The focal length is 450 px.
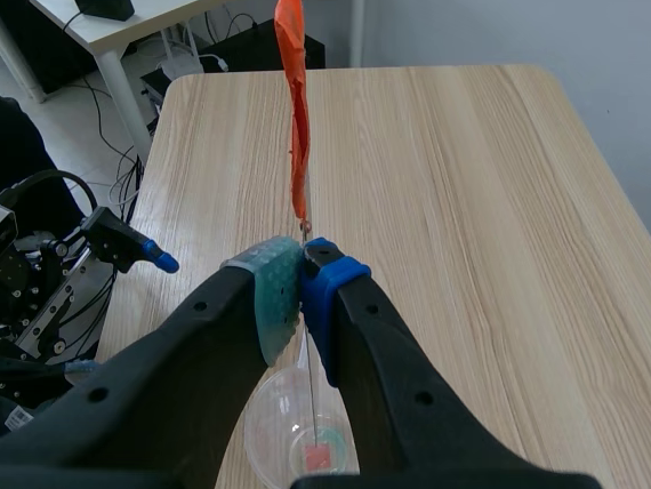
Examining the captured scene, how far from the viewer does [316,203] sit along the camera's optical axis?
0.538 metres

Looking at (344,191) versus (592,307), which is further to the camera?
(344,191)

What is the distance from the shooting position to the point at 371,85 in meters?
0.676

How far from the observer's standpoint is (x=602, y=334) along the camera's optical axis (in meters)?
0.430

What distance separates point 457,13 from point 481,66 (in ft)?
1.609

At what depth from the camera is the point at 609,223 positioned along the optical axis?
512 mm

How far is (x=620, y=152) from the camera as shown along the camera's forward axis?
0.873 metres

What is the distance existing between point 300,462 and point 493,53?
102.3 centimetres

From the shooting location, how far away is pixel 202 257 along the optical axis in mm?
495

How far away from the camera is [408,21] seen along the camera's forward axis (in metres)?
1.265

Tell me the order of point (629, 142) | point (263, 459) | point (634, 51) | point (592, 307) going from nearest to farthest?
point (263, 459) → point (592, 307) → point (634, 51) → point (629, 142)

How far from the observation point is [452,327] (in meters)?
0.440

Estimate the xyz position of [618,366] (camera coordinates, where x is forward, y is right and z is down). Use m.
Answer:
(0.410, 0.279, 0.116)

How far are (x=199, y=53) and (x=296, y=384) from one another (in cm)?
106.4

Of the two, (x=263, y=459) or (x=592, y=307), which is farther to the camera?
(x=592, y=307)

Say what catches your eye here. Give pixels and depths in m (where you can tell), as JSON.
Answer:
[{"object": "plate", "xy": [276, 426], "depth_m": 0.389}, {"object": "clear beaker", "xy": [307, 435]}]

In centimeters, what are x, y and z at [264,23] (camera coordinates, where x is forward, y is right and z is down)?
(129.9, -17.7, -64.2)

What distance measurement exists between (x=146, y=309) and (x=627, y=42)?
2.951 feet
